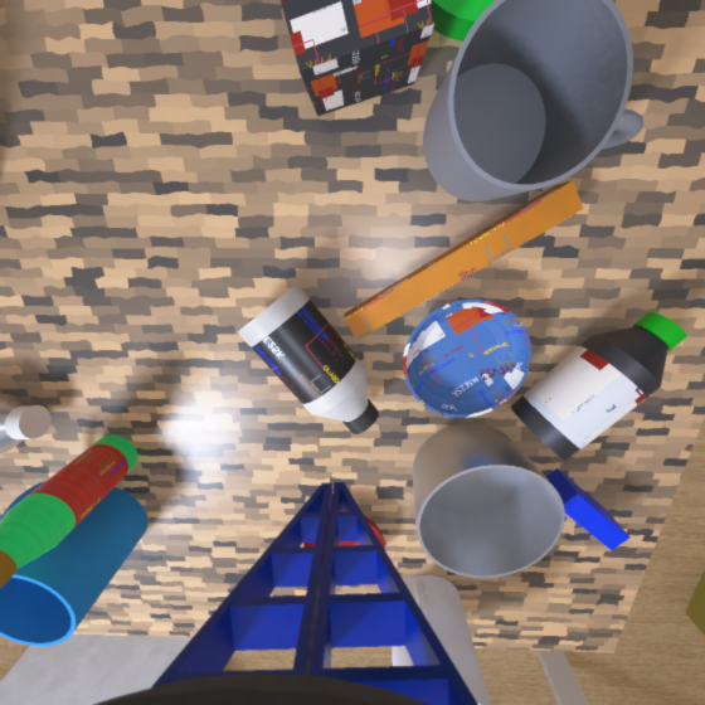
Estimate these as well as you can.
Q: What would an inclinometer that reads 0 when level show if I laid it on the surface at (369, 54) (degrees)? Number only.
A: 90
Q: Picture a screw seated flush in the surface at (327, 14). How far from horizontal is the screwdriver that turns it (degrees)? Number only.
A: 90
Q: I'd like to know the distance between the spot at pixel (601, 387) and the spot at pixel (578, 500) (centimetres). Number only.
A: 12.3
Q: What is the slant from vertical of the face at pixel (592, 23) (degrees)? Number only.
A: 0
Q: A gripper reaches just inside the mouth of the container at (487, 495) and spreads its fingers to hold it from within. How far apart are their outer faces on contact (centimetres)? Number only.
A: 11.3
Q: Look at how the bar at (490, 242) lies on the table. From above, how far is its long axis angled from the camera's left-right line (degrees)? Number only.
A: 32
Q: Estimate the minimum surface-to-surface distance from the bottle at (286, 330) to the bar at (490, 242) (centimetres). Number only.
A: 0.9
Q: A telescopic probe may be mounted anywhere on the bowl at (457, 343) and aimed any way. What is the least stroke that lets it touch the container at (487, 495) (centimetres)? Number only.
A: 2.0
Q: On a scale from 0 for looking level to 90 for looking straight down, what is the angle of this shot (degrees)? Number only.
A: 71
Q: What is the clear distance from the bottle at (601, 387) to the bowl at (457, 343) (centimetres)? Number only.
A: 1.2
